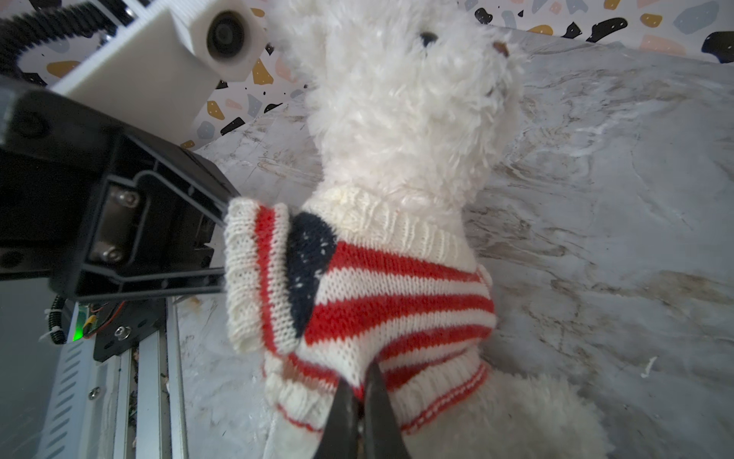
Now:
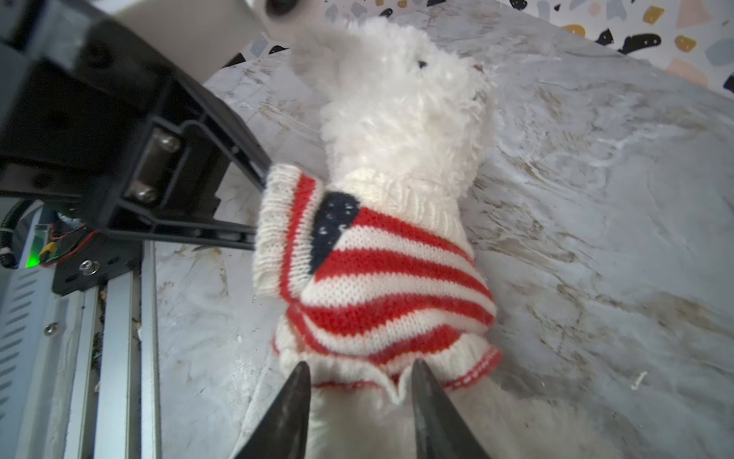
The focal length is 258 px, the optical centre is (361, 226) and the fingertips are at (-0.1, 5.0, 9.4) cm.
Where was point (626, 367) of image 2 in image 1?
[633, 354]
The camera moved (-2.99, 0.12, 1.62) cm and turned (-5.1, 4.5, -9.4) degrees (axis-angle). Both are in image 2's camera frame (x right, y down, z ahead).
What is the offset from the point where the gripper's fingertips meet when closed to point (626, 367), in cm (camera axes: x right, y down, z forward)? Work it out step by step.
Match in image 1: (633, 354)
Lens distortion: small
With the camera's turn undone = (633, 354) rotated by (5.1, -4.5, 9.4) degrees = (564, 355)
Shift in x = 564 − 626 = -62 px
Pixels from centre = 564 − 361 = 203 px
Depth = (focal length × move right − pixels from centre × move ahead) / shift = (258 × (-2.99) − 203 × 1.62) / (-62) = (-771.42 − 328.86) / (-62) = -1100.28 / (-62) = 17.7 cm
Right of the camera ≈ 18.2 cm
Down from the camera ≈ 9.0 cm
Offset = (right, down, depth) − fingertips = (18.2, 9.0, 17.7) − (-0.1, 5.0, 9.4) = (18.3, 4.0, 8.3) cm
If I closed now, would that point be between the fingertips? no
